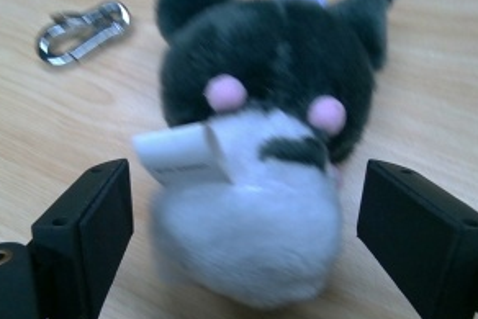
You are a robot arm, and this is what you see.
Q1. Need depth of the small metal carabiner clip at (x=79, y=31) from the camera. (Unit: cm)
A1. 18.1

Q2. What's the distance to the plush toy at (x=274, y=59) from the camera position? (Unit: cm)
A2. 10.4

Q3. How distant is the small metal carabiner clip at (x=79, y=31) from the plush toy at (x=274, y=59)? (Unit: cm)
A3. 12.3

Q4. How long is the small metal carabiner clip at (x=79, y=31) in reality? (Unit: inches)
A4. 1.9

